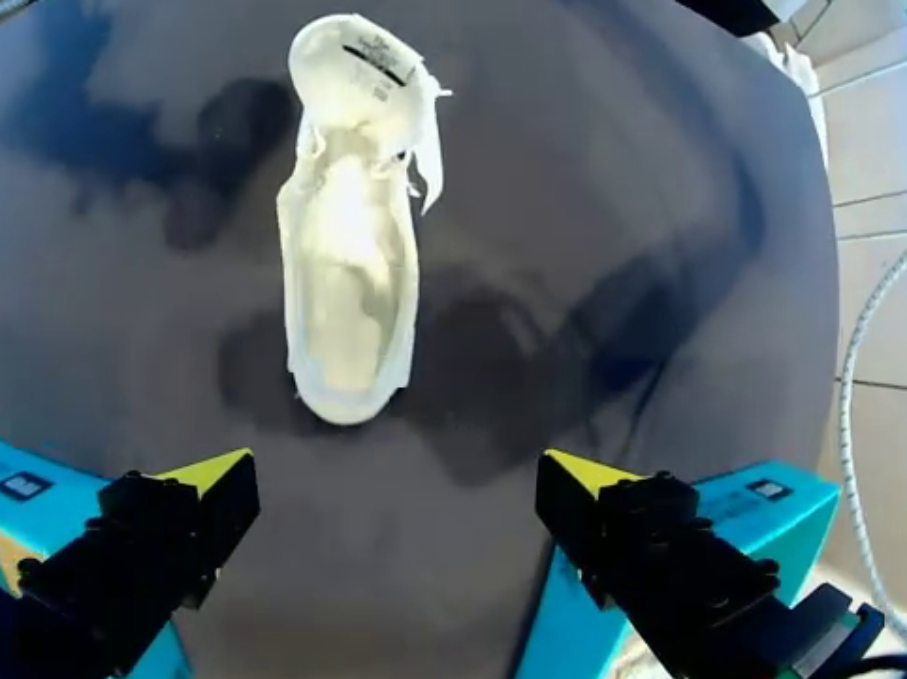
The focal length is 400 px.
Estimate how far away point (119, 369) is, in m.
0.292
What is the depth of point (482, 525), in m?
0.312
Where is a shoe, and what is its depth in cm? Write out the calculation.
Position in the image: (349, 241)
Edge pixels: (278, 213), (413, 224)
Span in pixels = √((413 - 278)² + (224 - 213)²) = 135 px
Actual span ≈ 7.2 cm
Distance from the camera = focal length × actual span / span in pixels = 400 × 7.2 / 135 = 21.3 cm
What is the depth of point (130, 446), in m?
0.292
